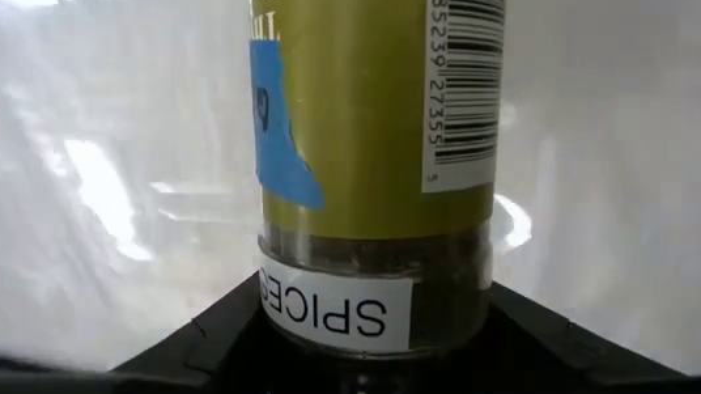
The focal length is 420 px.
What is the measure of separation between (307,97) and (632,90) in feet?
0.430

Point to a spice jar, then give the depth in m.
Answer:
(365, 143), 0.060 m

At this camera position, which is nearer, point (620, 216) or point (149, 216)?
point (620, 216)

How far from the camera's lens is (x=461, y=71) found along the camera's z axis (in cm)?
6.2

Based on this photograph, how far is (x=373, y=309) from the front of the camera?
0.213ft

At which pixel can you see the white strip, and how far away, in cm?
(339, 306), 6.6 cm

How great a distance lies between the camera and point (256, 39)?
6.6 cm

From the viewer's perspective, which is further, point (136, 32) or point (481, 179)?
point (136, 32)

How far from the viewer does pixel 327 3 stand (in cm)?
5.7

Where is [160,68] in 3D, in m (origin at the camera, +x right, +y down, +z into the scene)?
(-0.087, -0.058, 0.190)

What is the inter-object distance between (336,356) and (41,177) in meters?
0.273

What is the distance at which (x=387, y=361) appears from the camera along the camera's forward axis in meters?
0.067

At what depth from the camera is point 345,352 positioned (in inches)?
2.65

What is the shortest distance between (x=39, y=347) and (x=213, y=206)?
12.83 inches

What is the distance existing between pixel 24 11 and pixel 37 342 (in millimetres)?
341

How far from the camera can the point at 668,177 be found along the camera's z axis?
15.5 cm

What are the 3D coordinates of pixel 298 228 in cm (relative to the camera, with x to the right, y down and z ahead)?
(-0.8, 0.5, 6.6)

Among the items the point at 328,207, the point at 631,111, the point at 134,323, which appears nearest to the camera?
the point at 328,207

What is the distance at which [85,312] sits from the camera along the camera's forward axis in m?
0.331
